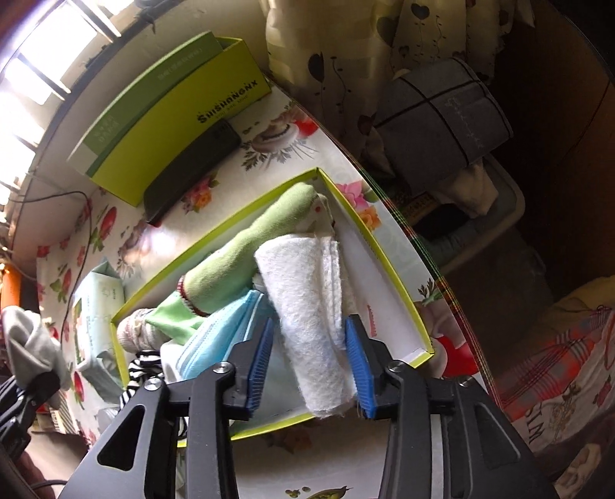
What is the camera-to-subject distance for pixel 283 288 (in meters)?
0.123

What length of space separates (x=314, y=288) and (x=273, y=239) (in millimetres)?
37

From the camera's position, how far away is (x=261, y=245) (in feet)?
0.447

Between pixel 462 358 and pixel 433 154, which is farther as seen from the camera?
pixel 433 154

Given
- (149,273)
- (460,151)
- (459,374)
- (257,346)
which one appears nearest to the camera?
(257,346)

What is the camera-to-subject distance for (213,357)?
0.429 feet

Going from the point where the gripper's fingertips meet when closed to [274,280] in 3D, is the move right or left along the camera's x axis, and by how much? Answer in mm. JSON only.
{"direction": "left", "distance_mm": 18}

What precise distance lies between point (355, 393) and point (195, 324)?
135mm

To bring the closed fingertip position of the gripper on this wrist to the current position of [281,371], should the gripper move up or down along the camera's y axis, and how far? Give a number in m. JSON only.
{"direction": "down", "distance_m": 0.046}

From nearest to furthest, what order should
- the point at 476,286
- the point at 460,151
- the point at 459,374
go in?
the point at 459,374, the point at 460,151, the point at 476,286

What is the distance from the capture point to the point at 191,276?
14.4 centimetres

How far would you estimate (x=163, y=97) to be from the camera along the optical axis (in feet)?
0.641

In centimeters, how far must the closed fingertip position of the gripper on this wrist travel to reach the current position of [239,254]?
5.8

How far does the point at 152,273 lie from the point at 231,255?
17.4 centimetres

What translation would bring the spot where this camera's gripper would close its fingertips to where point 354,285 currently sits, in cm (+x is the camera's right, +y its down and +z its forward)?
(3.3, -1.9, 3.8)

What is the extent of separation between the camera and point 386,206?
6.83 inches

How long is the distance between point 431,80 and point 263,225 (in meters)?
0.496

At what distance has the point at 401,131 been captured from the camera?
0.371 meters

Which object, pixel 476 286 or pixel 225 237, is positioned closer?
pixel 225 237

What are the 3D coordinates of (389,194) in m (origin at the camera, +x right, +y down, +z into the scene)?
(0.168, -0.136, 0.448)

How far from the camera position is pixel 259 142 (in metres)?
0.243

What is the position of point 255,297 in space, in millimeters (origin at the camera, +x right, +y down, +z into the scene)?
(-31, 22, 139)

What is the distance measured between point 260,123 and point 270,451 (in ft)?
1.156

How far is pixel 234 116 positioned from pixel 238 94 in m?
0.034

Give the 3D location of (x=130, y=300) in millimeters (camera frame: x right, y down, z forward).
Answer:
(-186, 42, 196)

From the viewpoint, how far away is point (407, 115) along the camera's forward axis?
361 millimetres
